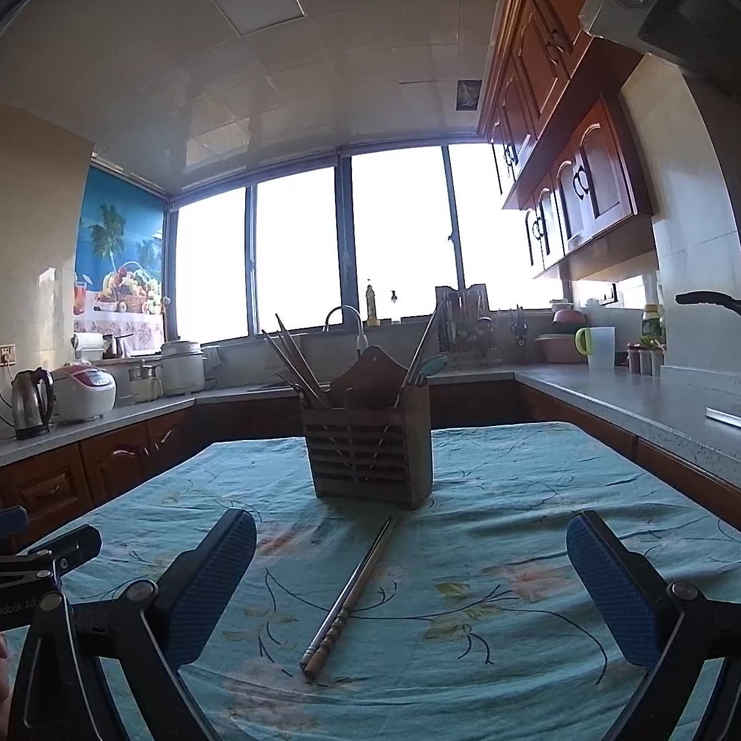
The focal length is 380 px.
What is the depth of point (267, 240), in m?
2.15
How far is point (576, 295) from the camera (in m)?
1.97
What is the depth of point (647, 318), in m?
1.13
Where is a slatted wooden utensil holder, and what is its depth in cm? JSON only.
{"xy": [362, 453], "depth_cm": 42.5}
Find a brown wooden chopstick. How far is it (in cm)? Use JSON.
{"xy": [332, 628], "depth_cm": 20.9}
